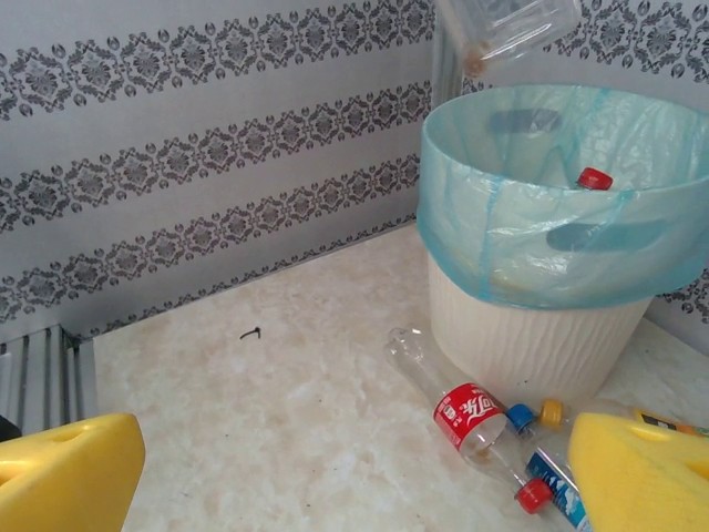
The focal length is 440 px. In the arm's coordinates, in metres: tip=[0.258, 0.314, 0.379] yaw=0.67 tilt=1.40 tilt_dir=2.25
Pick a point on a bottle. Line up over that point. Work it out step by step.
Bottle: pixel (466, 415)
Where the gripper would land: below the picture
Error right in the picture ≈ 0.096 m
Error up in the picture ≈ 0.215 m
Picture right, in the arm's axes = (cos(yaw), sin(yaw)) = (cos(0.67), sin(0.67)) = (0.784, 0.621)
Picture up, in the arm's axes = (-sin(yaw), cos(yaw)) = (-0.621, 0.784)
Move = error right × picture right + error up × picture up = 0.096 × (0.784, 0.621) + 0.215 × (-0.621, 0.784) = (-0.058, 0.228) m
New position = tip + move = (0.258, 0.314) + (-0.058, 0.228) = (0.200, 0.542) m
Distance to move = √((-0.058)² + 0.228²) = 0.235 m
Lined up to begin with (within 0.02 m)? 0.235 ≥ 0.02, so no
